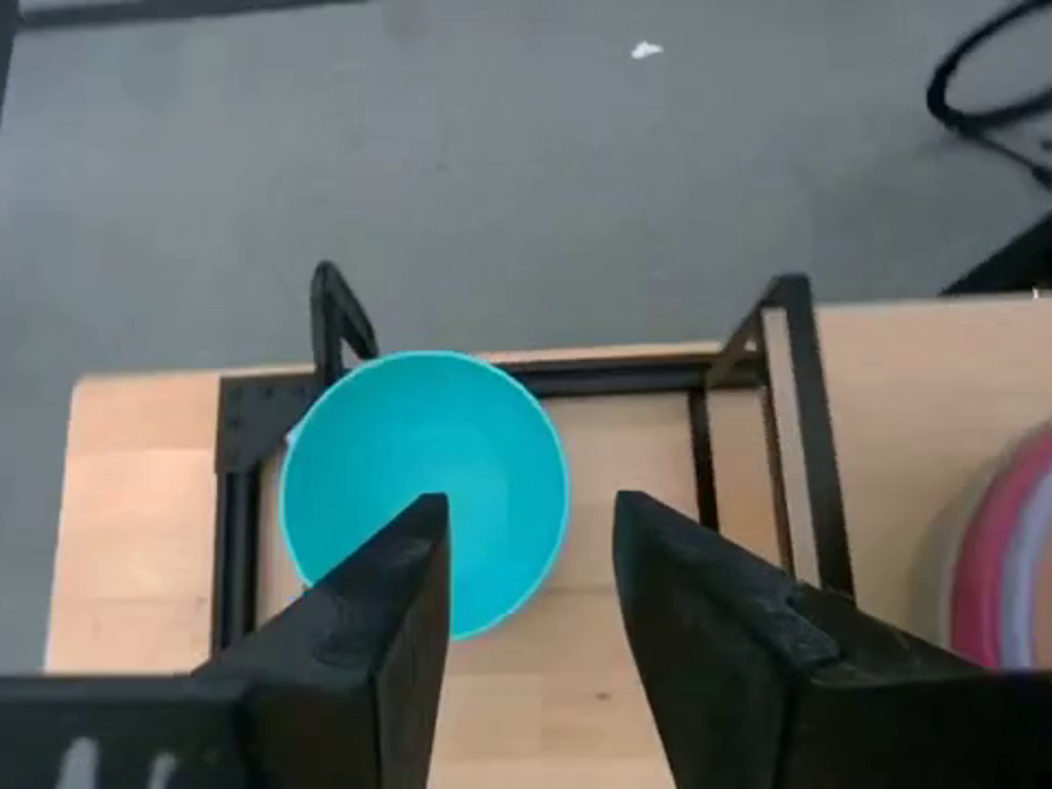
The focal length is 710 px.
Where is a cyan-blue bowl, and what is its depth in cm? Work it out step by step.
Pixel: (430, 426)
Endpoints: (295, 435), (562, 535)
Span in the image = √((562 - 295)² + (535 - 435)²) = 285 px
Actual span ≈ 15.1 cm
Distance from the camera = focal length · actual span / span in the image = 710 · 15.1 / 285 = 37.6 cm
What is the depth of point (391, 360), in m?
0.386
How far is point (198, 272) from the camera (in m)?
1.439
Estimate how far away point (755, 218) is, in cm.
134.2
